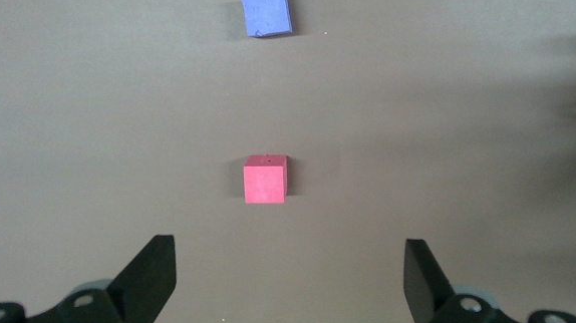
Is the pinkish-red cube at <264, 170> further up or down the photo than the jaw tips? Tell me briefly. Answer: The pinkish-red cube at <264, 170> is further up in the photo.
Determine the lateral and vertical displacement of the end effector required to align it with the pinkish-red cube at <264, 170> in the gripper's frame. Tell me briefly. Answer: You'd move 0.068 m left and 0.061 m down.
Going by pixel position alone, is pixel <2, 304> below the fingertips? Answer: Yes.
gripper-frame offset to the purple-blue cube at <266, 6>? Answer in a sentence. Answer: The TCP reaches the purple-blue cube at <266, 6> after a tool-frame translation of 0.059 m left, 0.178 m up and 0.396 m forward.
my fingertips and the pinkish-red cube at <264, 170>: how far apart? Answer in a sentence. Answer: From the fingertips, the distance to the pinkish-red cube at <264, 170> comes to 0.436 m.
